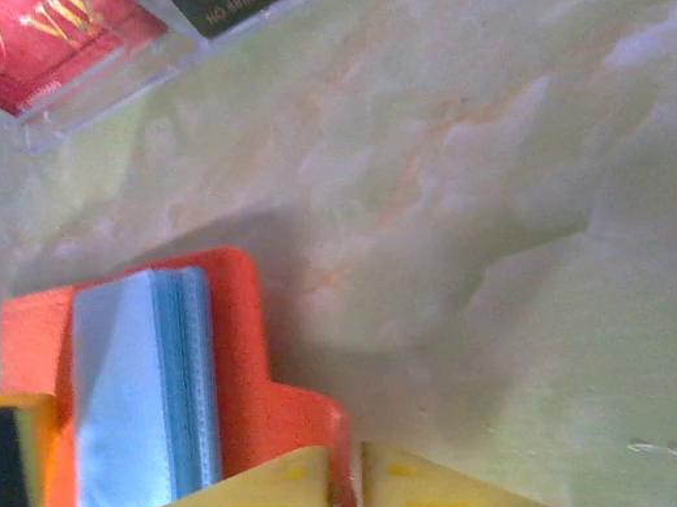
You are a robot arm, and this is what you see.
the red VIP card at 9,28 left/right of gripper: left
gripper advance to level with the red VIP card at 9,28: 4 in
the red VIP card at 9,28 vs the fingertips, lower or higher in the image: higher
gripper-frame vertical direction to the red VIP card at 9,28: up
